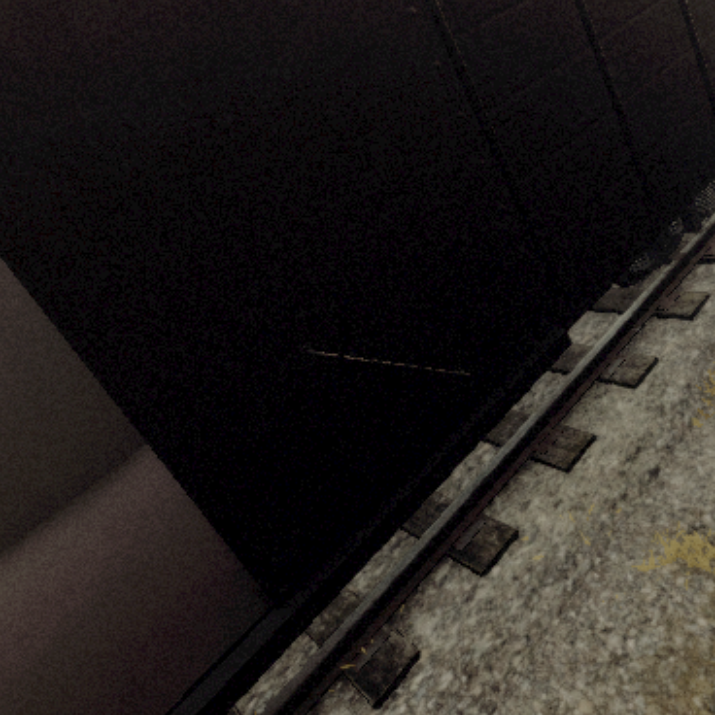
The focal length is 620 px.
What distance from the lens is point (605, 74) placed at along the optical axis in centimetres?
423

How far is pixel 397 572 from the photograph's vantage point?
478cm

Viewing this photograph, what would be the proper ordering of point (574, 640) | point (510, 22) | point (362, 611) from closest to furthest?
point (510, 22) < point (574, 640) < point (362, 611)

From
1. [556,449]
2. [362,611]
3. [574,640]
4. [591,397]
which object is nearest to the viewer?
[574,640]

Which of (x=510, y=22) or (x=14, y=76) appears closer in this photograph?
(x=14, y=76)

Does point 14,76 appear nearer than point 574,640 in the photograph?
Yes

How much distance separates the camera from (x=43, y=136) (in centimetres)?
267

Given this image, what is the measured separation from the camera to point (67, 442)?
6160mm

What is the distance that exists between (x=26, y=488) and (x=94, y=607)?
2.00 metres

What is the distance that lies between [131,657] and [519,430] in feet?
10.1

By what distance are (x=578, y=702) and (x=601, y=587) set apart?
723 millimetres

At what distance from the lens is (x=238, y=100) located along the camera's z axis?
3.01m

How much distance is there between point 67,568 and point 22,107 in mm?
3602

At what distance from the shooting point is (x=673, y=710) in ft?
11.3

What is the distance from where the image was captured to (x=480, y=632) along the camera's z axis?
4.30 meters

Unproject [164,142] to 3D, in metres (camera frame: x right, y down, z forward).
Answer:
(-0.86, -1.00, 2.89)

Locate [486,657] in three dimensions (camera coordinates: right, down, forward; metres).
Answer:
(0.86, 1.86, 4.18)

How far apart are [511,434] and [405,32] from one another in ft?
11.7

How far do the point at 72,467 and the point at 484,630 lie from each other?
3926 mm

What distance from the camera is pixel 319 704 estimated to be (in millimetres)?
4578

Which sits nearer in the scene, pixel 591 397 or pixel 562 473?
pixel 562 473

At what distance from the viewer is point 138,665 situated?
3.77 meters

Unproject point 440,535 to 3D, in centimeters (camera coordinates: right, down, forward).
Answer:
(67, 130, 491)
